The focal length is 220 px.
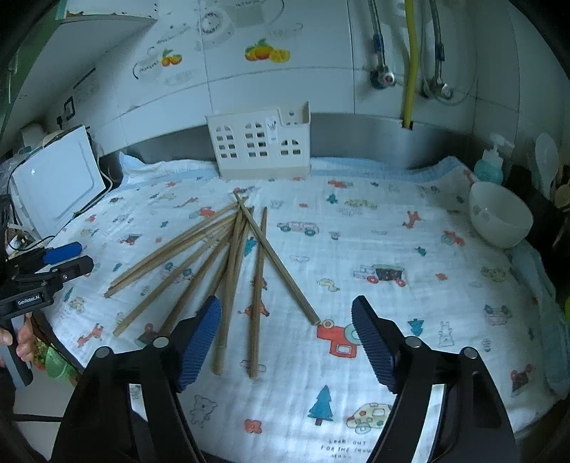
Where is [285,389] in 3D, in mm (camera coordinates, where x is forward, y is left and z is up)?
(138, -1, -111)

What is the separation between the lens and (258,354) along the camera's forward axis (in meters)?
0.161

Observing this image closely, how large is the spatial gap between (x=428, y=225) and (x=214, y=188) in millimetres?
384

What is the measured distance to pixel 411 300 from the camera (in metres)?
0.184

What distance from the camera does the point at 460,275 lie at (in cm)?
19.5

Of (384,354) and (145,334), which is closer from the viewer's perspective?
(384,354)

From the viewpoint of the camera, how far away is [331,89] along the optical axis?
14.96 inches

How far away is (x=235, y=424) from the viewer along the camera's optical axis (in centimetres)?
11.5

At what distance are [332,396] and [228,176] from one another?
1.385 feet

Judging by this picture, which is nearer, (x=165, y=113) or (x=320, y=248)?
(x=320, y=248)

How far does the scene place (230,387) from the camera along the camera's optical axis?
0.459 ft

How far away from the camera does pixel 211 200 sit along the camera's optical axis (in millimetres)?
371

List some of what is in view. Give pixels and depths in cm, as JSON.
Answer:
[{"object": "white holder", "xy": [260, 145], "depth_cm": 37.5}]

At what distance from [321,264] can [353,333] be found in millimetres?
87

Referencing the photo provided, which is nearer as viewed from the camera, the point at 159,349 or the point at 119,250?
the point at 159,349

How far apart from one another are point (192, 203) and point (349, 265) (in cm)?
29.3

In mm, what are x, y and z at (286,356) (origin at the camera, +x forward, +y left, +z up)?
(160, -2, -92)

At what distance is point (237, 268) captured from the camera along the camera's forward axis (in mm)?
234
